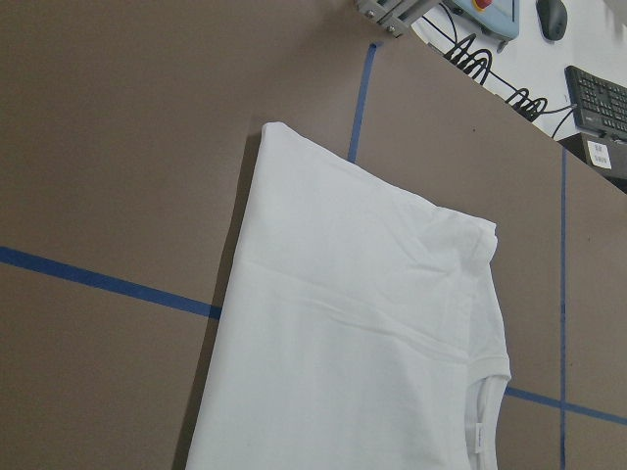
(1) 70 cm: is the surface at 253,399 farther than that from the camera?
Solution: No
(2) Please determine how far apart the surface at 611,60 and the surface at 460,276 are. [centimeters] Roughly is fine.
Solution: 102 cm
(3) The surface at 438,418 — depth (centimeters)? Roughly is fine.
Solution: 47 cm
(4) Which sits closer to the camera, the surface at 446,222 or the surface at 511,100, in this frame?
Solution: The surface at 446,222
